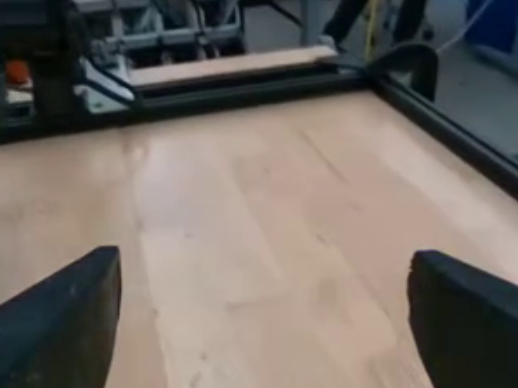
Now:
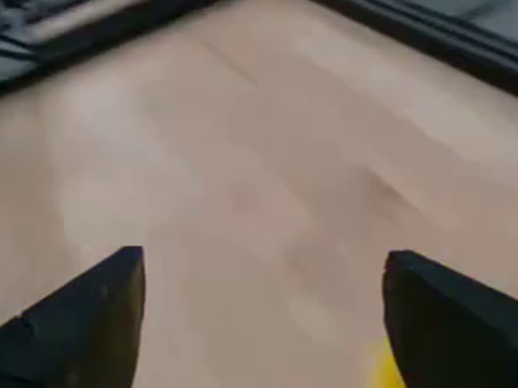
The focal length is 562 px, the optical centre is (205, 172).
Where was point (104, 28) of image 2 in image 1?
[204, 90]
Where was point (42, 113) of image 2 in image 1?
[131, 153]
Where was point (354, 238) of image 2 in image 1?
hidden
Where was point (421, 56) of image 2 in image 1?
[510, 199]
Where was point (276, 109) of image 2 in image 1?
[362, 213]
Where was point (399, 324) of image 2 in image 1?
on the gripper
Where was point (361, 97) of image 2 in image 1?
[446, 224]
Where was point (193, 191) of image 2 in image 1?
[273, 270]
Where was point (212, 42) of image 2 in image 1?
[304, 131]
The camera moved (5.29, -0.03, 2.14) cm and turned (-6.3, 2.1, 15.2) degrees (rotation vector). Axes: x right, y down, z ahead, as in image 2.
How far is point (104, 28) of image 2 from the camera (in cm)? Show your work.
In image 1: (204, 90)
Lens distortion: small
Corrected for the turn = (204, 90) rotated by (6.3, -2.1, -15.2) degrees = (153, 32)
Parallax in x = 153 - 104 = 49 px
Pixels from centre = 153 - 205 = -52 px
Depth = (focal length × move right - pixels from centre × move ahead) / parallax = (562 × 5.29 - (-52) × 2.14) / 49 = (2972.98 - (-111.28)) / 49 = 3084.26 / 49 = 62.9 cm
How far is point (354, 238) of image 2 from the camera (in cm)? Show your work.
In image 1: hidden, so can't triangulate
Depth by eye ≈ 30.7 cm
